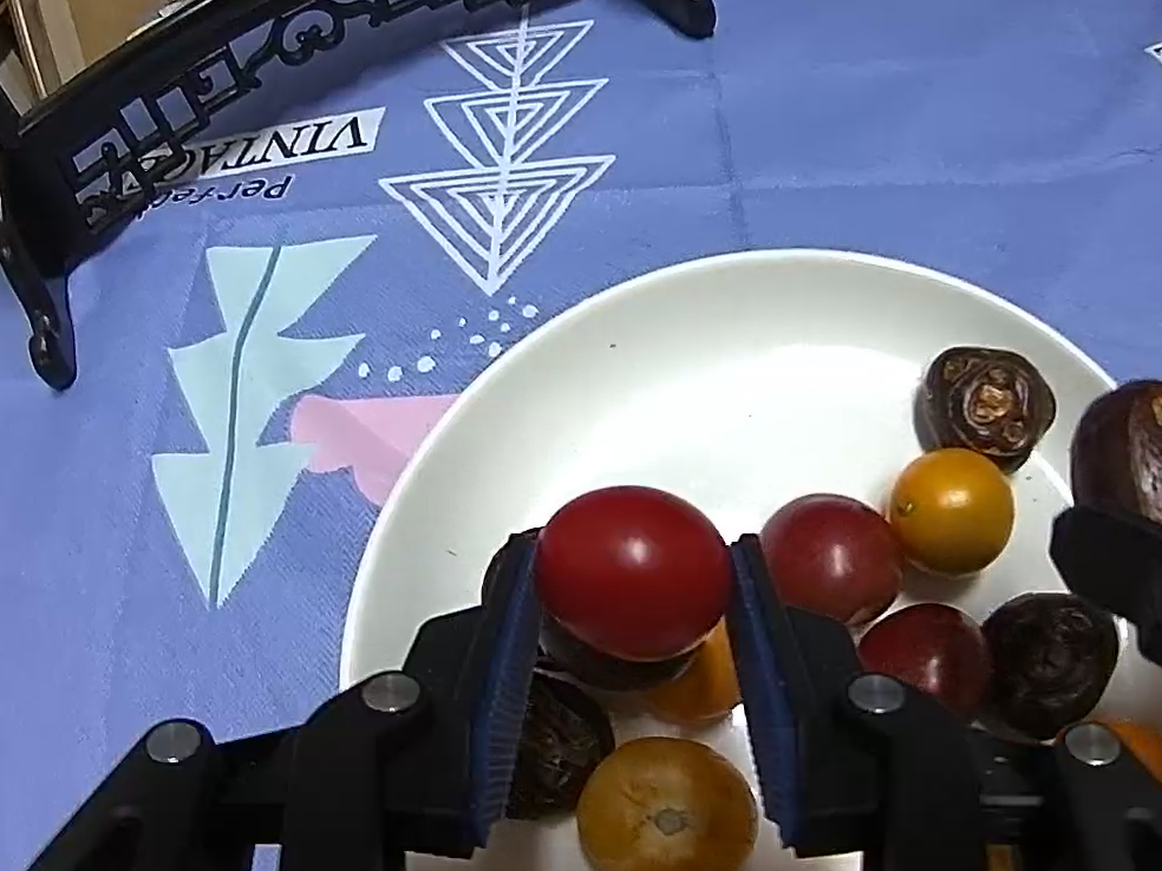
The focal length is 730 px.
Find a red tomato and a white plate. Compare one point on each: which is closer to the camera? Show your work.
Red tomato: at (635, 565), depth ≈ 10.5 cm
White plate: at (736, 335), depth ≈ 23.1 cm
Comparison: 10.5 < 23.1
Answer: red tomato
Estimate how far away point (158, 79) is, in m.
0.273
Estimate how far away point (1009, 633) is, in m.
0.169
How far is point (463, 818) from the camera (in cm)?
6.2
